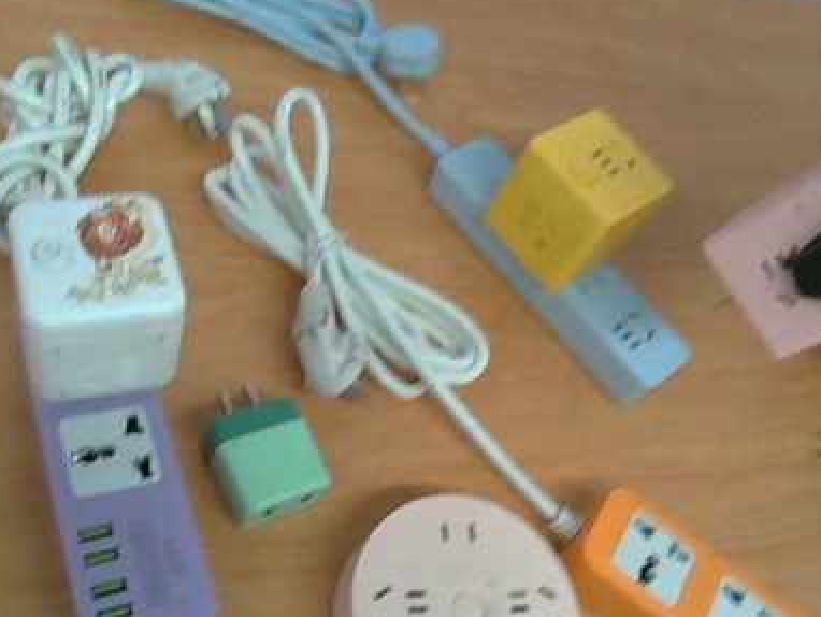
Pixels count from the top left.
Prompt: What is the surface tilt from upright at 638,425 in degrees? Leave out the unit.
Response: 90

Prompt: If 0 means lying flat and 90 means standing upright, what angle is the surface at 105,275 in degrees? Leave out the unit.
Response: 1

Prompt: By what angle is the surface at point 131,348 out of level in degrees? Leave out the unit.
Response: 87

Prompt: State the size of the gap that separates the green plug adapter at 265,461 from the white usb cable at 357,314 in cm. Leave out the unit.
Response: 1.9

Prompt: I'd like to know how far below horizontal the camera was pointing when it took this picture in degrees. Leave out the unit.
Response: 49

